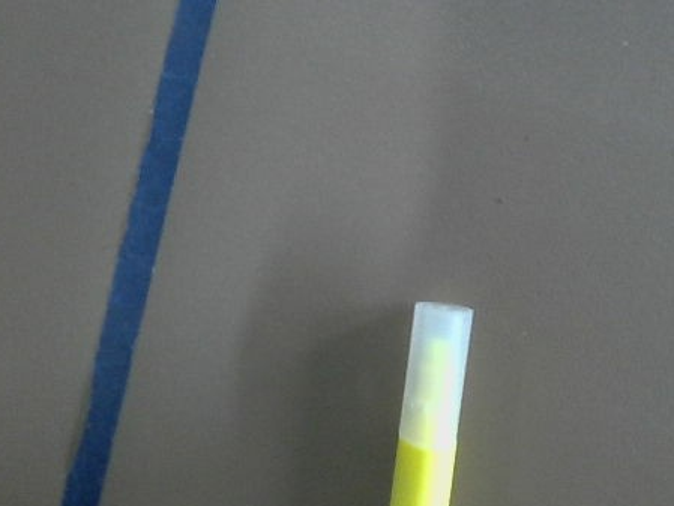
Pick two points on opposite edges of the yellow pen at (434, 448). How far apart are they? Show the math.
Real size ≈ 1.5 cm
Endpoints: (398, 444), (455, 451)
Size in the image = √((455 − 398)² + (451 − 444)²) = 57 px
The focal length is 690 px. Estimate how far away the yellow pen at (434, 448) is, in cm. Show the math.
Depth = focal length × real size / size in the image = 690 × 1.5 / 57 = 18.2 cm
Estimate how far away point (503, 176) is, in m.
0.19
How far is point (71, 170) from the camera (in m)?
0.19
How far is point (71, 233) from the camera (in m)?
0.19
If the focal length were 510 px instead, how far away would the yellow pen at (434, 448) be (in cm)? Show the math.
Depth = focal length × real size / size in the image = 510 × 1.5 / 57 = 13.4 cm
